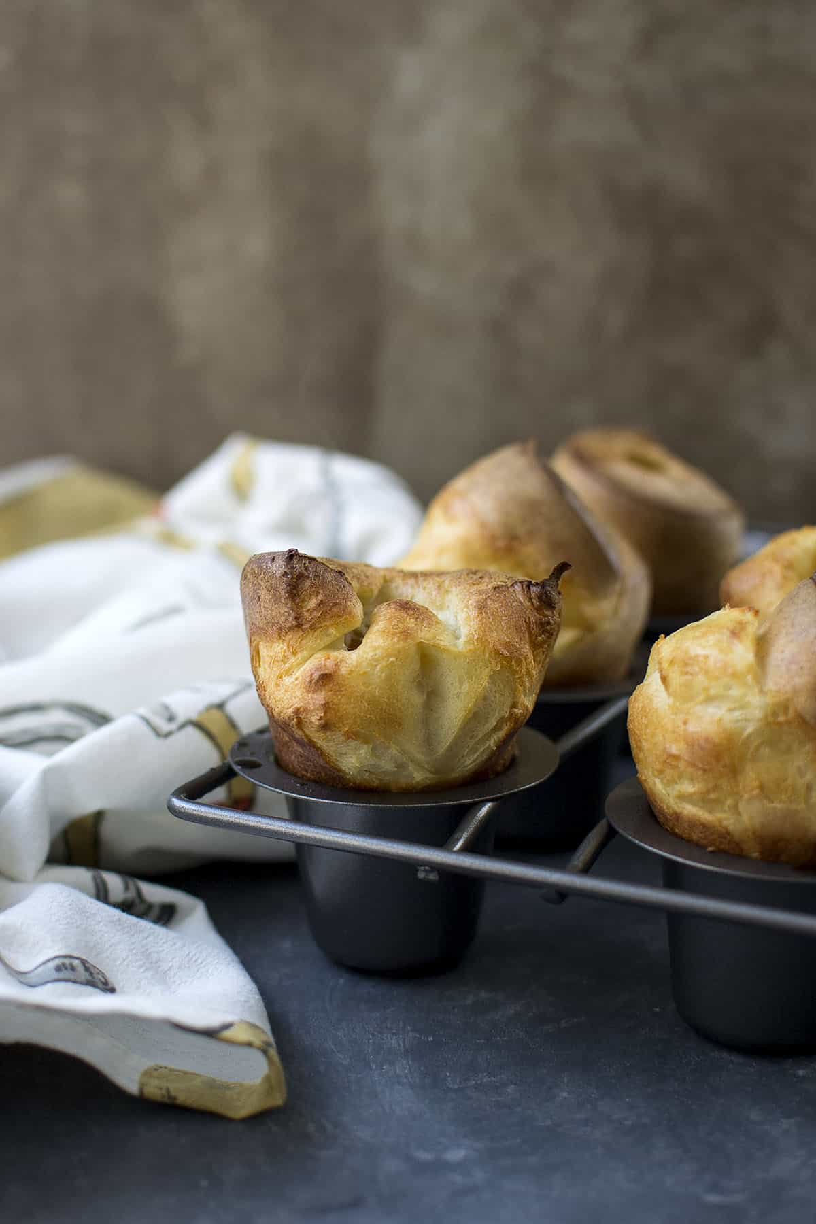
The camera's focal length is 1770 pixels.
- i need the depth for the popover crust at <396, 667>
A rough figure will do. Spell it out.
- forty-five centimetres
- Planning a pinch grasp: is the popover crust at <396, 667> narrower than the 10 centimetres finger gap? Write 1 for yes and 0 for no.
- 1
